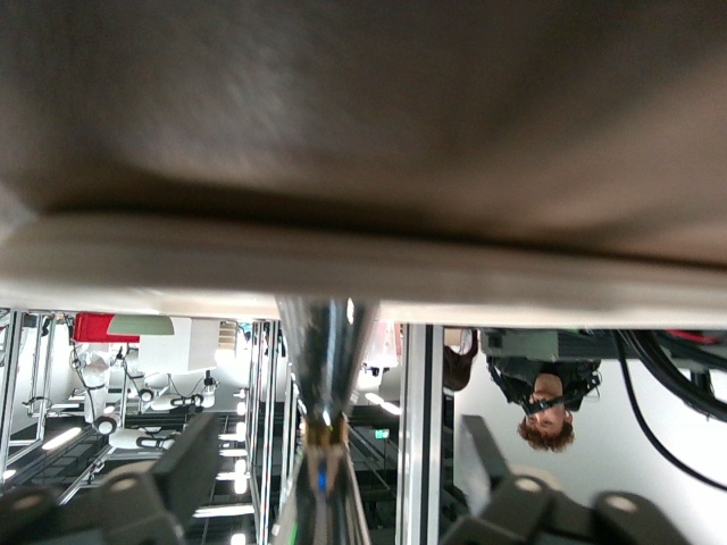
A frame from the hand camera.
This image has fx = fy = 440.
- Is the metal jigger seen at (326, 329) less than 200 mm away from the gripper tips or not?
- Yes.
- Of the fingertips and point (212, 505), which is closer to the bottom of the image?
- Point (212, 505).
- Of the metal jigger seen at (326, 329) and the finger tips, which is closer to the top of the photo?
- The metal jigger seen at (326, 329).
